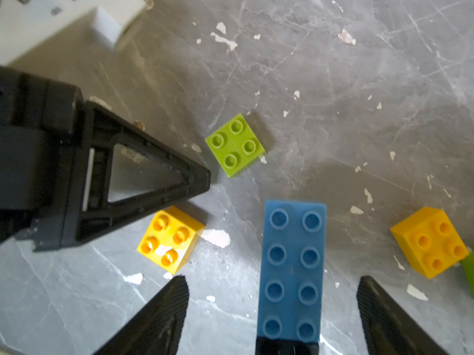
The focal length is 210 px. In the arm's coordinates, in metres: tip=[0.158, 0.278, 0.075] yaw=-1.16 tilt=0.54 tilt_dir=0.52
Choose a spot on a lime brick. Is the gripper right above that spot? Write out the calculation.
Lime brick: at (235, 143)
Going straight down, the gripper lands at: (270, 286)
Offset right in the picture: about -0.028 m
Offset up in the picture: about 0.069 m
Picture right, in the arm's axes = (cos(yaw), sin(yaw)) = (cos(-1.16), sin(-1.16)) = (0.399, -0.917)
Picture up, in the arm's axes = (-sin(yaw), cos(yaw)) = (0.917, 0.399)
Move = offset right * picture right + offset up * picture up = -0.028 * (0.399, -0.917) + 0.069 * (0.917, 0.399) = (0.052, 0.053) m
Goal = tip + move = (0.158, 0.278) + (0.052, 0.053) = (0.210, 0.331) m
Distance to move = sqrt(0.052^2 + 0.053^2) = 0.074 m
Lined up (within 0.02 m)? 0.074 >= 0.02, so no
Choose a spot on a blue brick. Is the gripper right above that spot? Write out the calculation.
Blue brick: at (293, 264)
Going straight down, the gripper lands at: (270, 286)
Offset right in the picture: about 0.010 m
Offset up in the picture: about 0.011 m
Picture right, in the arm's axes = (cos(yaw), sin(yaw)) = (cos(-1.16), sin(-1.16)) = (0.399, -0.917)
Picture up, in the arm's axes = (-sin(yaw), cos(yaw)) = (0.917, 0.399)
Move = offset right * picture right + offset up * picture up = 0.010 * (0.399, -0.917) + 0.011 * (0.917, 0.399) = (0.014, -0.005) m
Goal = tip + move = (0.158, 0.278) + (0.014, -0.005) = (0.172, 0.273) m
Distance to move = sqrt(0.014^2 + (-0.005)^2) = 0.015 m
Lined up (within 0.02 m)? 0.015 < 0.02, so yes
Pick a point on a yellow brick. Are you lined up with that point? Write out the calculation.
Yellow brick: at (171, 237)
Going straight down, the gripper lands at: (270, 286)
Offset right in the picture: about -0.071 m
Offset up in the picture: about 0.008 m
Picture right, in the arm's axes = (cos(yaw), sin(yaw)) = (cos(-1.16), sin(-1.16)) = (0.399, -0.917)
Picture up, in the arm's axes = (-sin(yaw), cos(yaw)) = (0.917, 0.399)
Move = offset right * picture right + offset up * picture up = -0.071 * (0.399, -0.917) + 0.008 * (0.917, 0.399) = (-0.021, 0.068) m
Goal = tip + move = (0.158, 0.278) + (-0.021, 0.068) = (0.137, 0.346) m
Distance to move = sqrt((-0.021)^2 + 0.068^2) = 0.071 m
Lined up (within 0.02 m)? 0.071 >= 0.02, so no
